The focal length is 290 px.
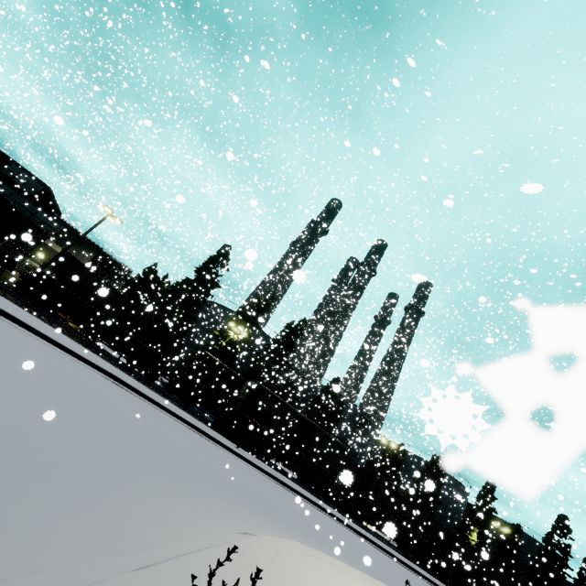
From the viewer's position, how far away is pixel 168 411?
15.1 metres

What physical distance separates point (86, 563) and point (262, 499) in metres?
9.07

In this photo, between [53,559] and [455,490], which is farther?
[455,490]

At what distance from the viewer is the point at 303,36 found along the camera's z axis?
35.4 feet

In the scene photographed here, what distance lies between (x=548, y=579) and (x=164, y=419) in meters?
72.5

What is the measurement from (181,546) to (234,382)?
2663cm

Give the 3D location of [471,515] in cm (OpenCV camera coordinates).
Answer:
(2619, 3279, 4309)

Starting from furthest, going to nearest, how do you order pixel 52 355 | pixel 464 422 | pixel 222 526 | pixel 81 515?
pixel 52 355 > pixel 222 526 > pixel 81 515 > pixel 464 422

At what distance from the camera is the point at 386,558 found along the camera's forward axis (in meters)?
17.6

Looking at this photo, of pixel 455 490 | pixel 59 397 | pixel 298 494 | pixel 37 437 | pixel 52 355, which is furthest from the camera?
pixel 455 490

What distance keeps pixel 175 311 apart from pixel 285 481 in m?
25.1

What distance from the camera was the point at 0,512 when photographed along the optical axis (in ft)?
6.73

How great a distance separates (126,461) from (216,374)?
2431 cm

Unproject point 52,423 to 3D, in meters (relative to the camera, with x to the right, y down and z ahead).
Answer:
(-3.43, 1.86, 4.18)

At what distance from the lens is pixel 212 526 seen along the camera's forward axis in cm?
447

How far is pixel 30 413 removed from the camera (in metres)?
4.02

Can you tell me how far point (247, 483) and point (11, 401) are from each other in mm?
9022

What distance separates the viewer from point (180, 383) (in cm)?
2656

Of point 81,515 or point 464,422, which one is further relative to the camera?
point 81,515

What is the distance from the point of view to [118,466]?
4.25m

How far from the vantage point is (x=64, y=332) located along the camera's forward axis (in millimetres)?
17828

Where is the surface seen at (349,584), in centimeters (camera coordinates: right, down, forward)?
(100, 517, 519)

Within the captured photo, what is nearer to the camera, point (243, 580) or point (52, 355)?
point (243, 580)
